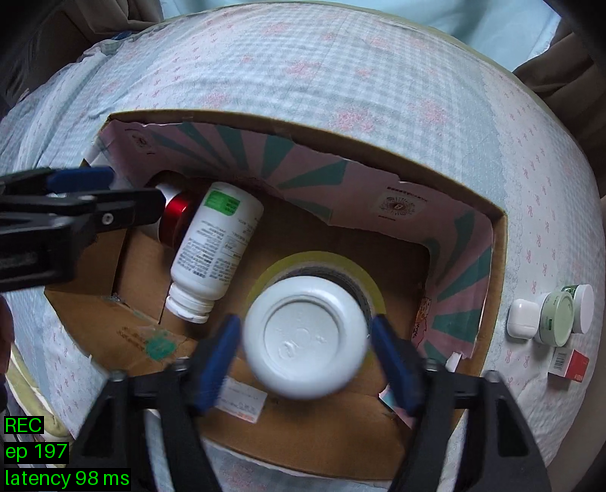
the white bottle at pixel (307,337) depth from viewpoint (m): 0.11
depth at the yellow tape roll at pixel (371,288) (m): 0.14
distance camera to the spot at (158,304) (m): 0.18
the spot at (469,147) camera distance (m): 0.19
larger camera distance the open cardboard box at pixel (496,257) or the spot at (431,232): spot at (431,232)
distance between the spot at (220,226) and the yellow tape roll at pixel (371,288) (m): 0.11
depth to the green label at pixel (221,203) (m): 0.15
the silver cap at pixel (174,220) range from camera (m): 0.15
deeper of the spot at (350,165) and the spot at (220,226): spot at (220,226)
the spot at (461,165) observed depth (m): 0.19
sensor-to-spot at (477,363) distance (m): 0.08
